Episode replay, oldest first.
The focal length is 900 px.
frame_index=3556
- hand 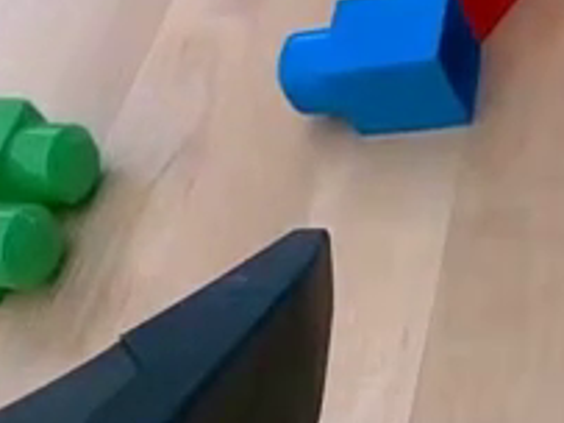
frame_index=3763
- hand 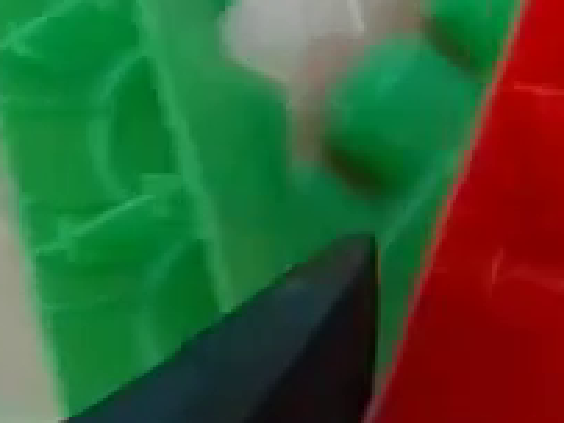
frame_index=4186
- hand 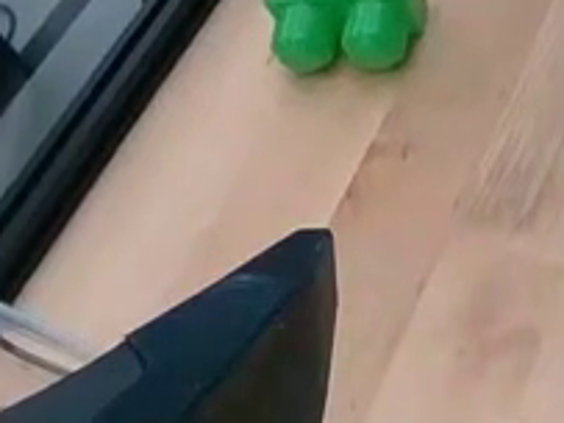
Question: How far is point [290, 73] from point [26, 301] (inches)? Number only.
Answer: 5.6

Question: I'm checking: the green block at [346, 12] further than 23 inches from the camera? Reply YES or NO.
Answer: NO

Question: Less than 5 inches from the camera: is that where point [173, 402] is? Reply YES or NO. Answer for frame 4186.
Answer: YES

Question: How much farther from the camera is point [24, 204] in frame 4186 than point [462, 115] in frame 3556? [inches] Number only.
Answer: 5.2

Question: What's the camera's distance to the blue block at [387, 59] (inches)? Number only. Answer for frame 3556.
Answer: 10.0

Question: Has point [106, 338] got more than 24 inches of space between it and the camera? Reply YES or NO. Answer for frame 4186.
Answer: NO

